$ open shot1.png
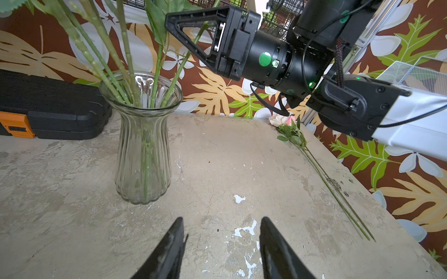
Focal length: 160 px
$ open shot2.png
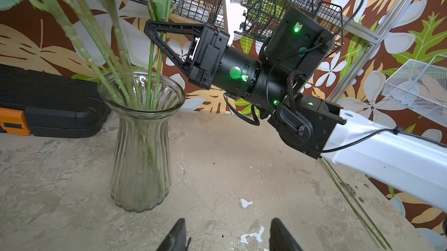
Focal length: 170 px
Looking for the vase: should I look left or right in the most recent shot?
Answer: Left.
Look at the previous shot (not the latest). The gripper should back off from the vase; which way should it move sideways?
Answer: Right.
